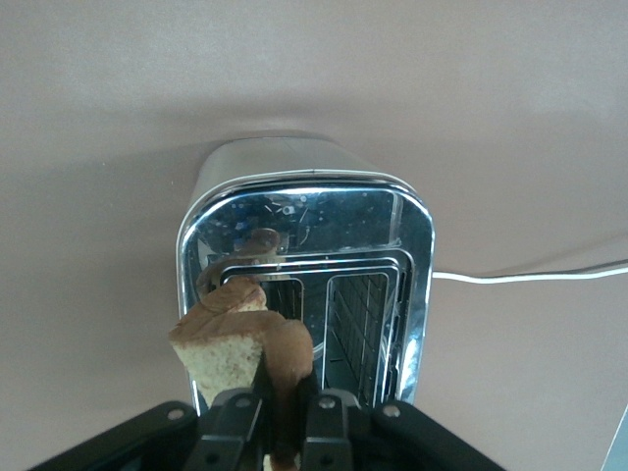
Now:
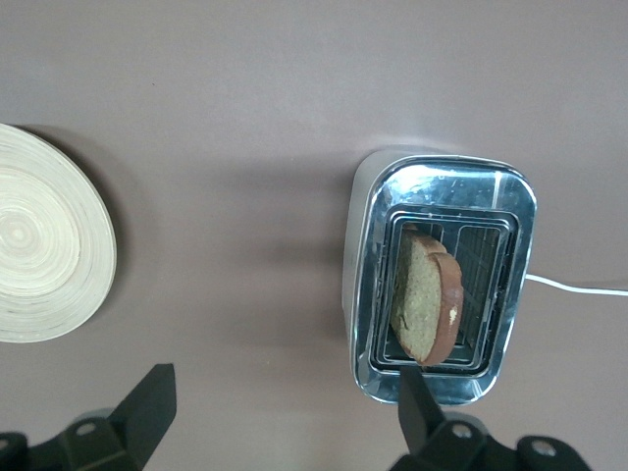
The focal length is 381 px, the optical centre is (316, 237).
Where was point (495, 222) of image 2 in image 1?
[378, 264]
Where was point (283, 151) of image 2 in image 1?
[86, 153]
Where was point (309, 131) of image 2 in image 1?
[121, 121]
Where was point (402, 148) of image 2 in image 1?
[261, 136]
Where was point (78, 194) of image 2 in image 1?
out of view
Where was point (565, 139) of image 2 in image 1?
[466, 109]
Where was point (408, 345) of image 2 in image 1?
hidden
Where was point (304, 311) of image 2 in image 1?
[167, 357]
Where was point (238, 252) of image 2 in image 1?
[54, 300]
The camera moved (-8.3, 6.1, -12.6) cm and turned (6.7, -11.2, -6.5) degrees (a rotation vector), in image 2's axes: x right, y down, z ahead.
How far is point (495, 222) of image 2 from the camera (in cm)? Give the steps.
In image 1: (378, 264)
Lens distortion: small
With the camera's turn undone = (378, 264) rotated by (-6.7, 11.2, 6.5) degrees = (453, 324)
Disparity in y = 324 − 222 = 102 px
Pixels from centre = 324 − 237 = 87 px
Depth = (focal length × move down − pixels from centre × move ahead) / disparity = (381 × 6.1 − 87 × (-12.6)) / 102 = (2324.1 − (-1096.2)) / 102 = 3420.3 / 102 = 33.5 cm
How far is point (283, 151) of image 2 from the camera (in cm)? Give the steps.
In image 1: (86, 153)
Lens distortion: small
With the camera's turn undone = (86, 153) rotated by (-6.7, 11.2, 6.5) degrees = (188, 185)
Disparity in x = 188 − 283 = -95 px
Pixels from centre = 188 − 316 = -128 px
Depth = (focal length × move right − pixels from centre × move ahead) / disparity = (381 × (-8.3) − (-128) × (-12.6)) / (-95) = (-3162.3 − 1612.8) / (-95) = -4775.1 / (-95) = 50.3 cm
